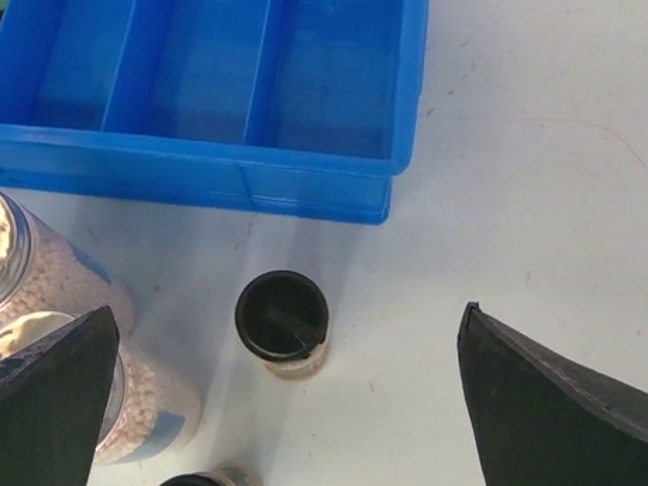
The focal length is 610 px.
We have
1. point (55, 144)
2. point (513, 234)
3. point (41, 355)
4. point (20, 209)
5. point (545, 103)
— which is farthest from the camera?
point (545, 103)

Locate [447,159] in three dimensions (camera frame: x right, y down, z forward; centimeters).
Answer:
(7.9, -5.4, 40.1)

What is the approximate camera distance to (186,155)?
1.021ft

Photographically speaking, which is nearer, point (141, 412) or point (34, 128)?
point (141, 412)

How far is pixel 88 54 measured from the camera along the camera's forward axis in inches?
16.83

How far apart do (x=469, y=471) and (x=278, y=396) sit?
11.6 cm

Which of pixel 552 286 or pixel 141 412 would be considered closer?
pixel 141 412

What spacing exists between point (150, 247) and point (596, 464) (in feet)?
1.106

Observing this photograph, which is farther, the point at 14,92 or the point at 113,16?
the point at 113,16

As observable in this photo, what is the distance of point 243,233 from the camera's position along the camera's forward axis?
1.270ft

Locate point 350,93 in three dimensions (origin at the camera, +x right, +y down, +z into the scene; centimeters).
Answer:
(1.7, -10.0, 41.4)

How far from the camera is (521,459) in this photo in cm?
11.0

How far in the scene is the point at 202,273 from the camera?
0.379 metres

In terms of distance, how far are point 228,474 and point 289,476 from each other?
42mm

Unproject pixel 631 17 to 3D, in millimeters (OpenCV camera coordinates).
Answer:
(212, -156, 433)

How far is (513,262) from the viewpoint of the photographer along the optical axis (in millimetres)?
378

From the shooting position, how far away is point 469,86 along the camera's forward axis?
1.372 ft

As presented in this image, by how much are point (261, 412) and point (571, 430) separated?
0.280 m

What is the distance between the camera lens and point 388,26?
43.0 centimetres

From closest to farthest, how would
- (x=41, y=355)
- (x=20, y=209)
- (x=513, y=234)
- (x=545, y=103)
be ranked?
1. (x=41, y=355)
2. (x=20, y=209)
3. (x=513, y=234)
4. (x=545, y=103)

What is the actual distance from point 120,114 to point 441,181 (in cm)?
20.5

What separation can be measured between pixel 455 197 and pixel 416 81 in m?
0.095

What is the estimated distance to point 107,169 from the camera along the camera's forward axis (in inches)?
14.13
